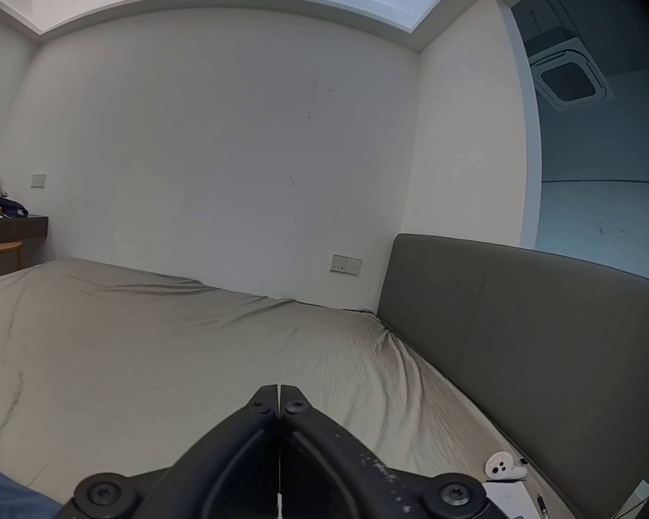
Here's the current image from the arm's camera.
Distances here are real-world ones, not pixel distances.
Query: How much distance lies between the spot at column 247, row 60 and the spot at column 188, row 388, point to point? No need to be exact.
Result: 65 inches or so.
Query: How much distance lies between the spot at column 215, row 107 and the spot at column 349, row 108, point to point? No need to be exact.
Result: 30 inches or so.
Query: How much distance lies between the spot at column 89, row 367 and the spot at column 138, row 276, point to point? No need to be exact.
Result: 34 inches or so.
Query: What depth does the camera see the spot at column 188, row 388 at? No need to be exact.
Result: 18 inches.
Query: Could you figure out which of the spot at column 466, row 230 and the spot at column 247, row 60 is farther away?
Result: The spot at column 247, row 60, it's more distant.
